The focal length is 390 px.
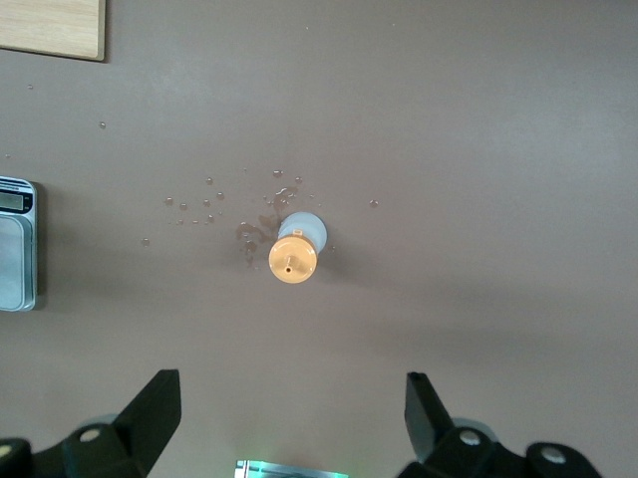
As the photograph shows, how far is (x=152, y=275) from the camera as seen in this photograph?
1.964ft

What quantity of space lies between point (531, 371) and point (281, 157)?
0.517 m

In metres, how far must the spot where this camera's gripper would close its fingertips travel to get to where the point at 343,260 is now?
0.426

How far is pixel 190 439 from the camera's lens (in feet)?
2.145

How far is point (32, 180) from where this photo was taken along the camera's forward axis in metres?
0.575

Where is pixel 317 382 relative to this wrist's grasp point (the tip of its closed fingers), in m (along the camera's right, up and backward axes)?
(0.005, -0.172, -0.463)

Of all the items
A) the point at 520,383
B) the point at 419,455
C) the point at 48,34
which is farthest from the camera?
the point at 520,383

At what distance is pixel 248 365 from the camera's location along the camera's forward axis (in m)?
0.624

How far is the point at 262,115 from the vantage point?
1.798 feet

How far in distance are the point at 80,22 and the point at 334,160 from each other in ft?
1.293

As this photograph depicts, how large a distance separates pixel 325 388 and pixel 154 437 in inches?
21.01

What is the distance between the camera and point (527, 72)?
0.528 metres

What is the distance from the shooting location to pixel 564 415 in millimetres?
625

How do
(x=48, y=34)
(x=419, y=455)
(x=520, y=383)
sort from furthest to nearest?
1. (x=520, y=383)
2. (x=48, y=34)
3. (x=419, y=455)

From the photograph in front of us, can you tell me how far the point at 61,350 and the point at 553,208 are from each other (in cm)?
80.3

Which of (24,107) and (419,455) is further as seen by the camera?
(24,107)

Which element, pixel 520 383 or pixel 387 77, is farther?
pixel 520 383

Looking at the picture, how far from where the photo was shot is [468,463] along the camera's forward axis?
0.094 meters

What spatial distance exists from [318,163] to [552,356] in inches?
18.72

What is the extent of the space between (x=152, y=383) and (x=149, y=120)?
509mm

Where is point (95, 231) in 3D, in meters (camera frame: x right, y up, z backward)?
(-0.347, 0.014, -0.587)

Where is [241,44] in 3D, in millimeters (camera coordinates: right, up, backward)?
(-110, 272, -531)

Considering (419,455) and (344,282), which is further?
(344,282)

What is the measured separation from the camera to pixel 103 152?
56.4 cm

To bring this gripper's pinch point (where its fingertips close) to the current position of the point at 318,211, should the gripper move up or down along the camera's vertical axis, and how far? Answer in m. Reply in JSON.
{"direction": "up", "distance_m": 0.103}

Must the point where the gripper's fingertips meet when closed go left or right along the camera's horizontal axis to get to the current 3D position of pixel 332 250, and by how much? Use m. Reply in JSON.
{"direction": "right", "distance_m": 0.028}

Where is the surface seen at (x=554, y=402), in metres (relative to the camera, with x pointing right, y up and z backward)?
(0.379, -0.264, -0.621)
